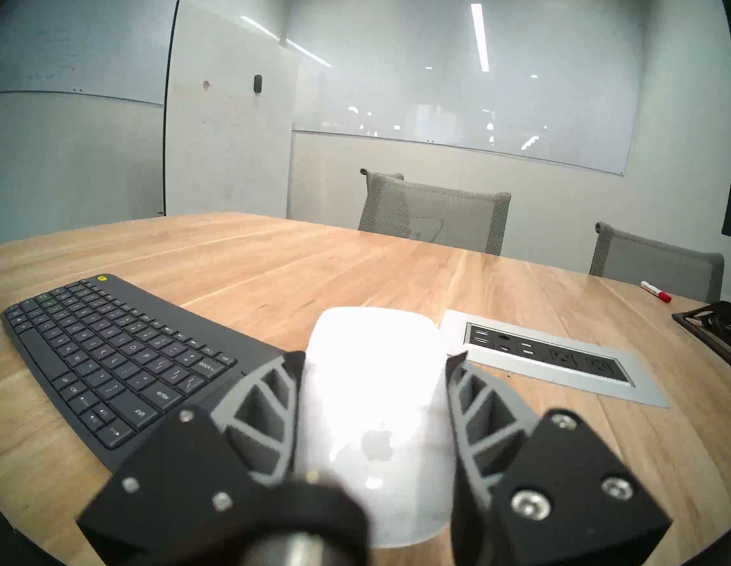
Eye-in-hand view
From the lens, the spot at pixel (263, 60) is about 2.1 meters away.
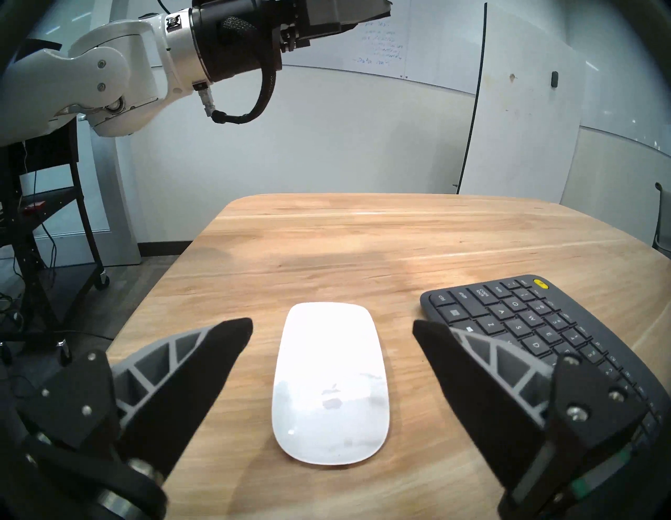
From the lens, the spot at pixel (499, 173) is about 1.8 meters away.
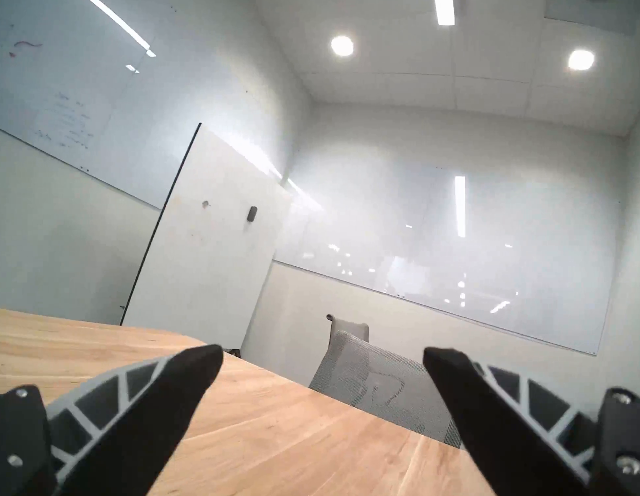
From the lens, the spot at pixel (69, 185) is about 1.6 meters away.
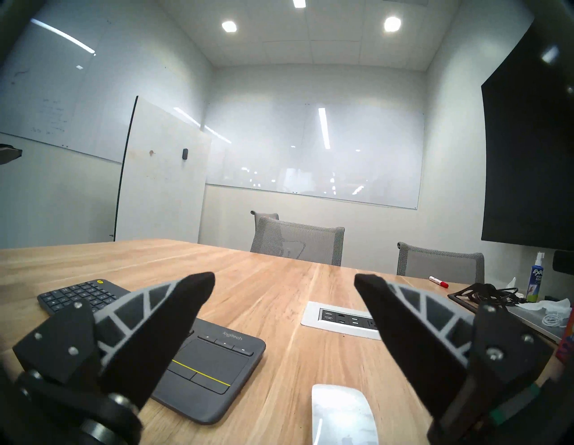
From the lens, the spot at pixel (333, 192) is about 2.7 meters away.
